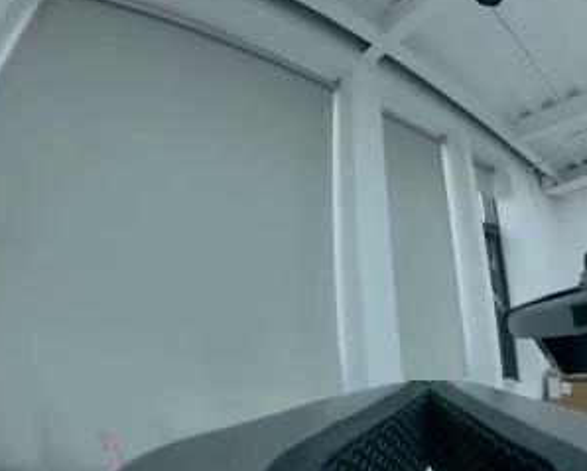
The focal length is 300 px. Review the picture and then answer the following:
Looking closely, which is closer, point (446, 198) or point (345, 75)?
point (345, 75)

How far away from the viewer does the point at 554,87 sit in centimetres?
165.4

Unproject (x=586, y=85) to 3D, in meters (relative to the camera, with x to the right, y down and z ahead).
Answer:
(2.307, -1.355, 1.511)

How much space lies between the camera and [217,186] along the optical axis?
127.2 centimetres

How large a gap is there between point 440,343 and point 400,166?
1181 millimetres

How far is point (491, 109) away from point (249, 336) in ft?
7.956

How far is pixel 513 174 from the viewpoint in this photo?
7.744 feet

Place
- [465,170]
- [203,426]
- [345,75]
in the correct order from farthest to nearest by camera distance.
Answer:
1. [465,170]
2. [345,75]
3. [203,426]

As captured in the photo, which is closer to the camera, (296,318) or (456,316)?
(296,318)

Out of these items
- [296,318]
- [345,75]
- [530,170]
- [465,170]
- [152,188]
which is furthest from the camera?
[530,170]

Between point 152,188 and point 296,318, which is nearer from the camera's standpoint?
point 152,188

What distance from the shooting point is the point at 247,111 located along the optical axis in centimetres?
139.7

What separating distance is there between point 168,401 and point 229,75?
1341mm

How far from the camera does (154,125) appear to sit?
1.195 metres

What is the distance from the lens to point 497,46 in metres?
1.481

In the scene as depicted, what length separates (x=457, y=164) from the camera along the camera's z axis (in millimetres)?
1973

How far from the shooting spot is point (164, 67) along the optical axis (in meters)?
1.245

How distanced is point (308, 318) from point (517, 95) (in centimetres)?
241.9

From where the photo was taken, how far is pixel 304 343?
1.278 m

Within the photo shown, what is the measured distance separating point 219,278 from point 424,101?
167.5 centimetres

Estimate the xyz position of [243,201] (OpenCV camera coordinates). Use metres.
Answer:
(-0.210, -0.138, 1.308)

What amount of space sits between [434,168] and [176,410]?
206.6cm

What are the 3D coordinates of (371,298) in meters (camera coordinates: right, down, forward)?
(0.328, 0.281, 1.271)
